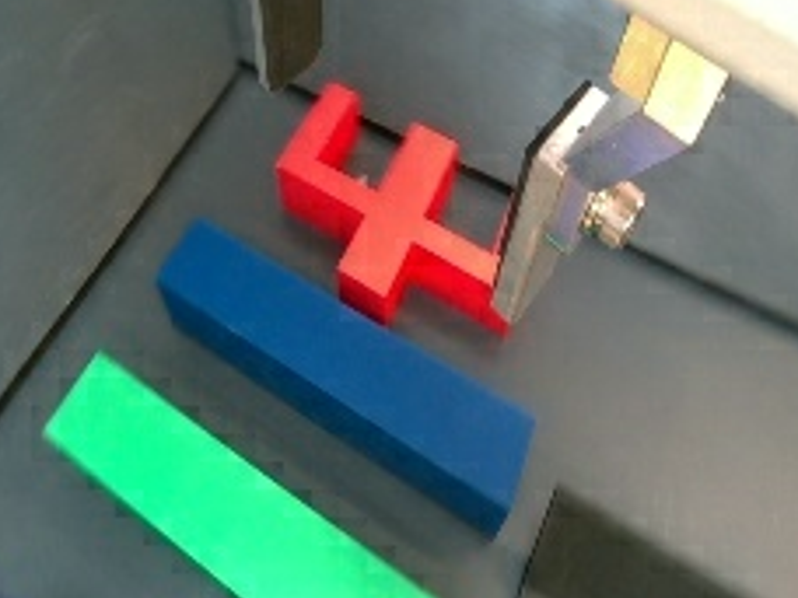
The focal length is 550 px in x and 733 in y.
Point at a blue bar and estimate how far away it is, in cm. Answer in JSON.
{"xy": [439, 428], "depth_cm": 25.4}
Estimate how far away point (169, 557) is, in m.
0.264
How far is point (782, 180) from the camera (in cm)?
30.5
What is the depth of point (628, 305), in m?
0.325
